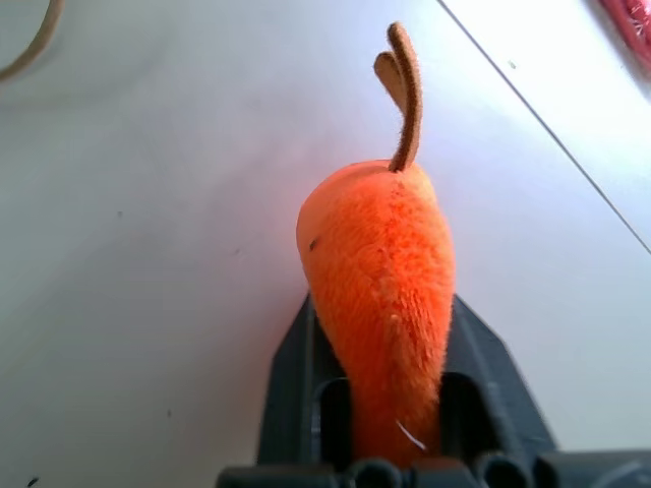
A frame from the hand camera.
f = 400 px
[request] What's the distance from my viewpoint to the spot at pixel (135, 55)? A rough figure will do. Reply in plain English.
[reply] In camera coordinates, the spot at pixel (135, 55) has a depth of 12 cm.
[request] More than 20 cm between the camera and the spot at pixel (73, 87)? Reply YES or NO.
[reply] NO
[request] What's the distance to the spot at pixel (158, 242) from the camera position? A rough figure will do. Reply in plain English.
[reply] Seen from the camera, the spot at pixel (158, 242) lies at a depth of 11 cm.
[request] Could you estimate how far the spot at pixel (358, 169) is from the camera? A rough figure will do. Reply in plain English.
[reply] The image puts the spot at pixel (358, 169) at a depth of 8 cm.
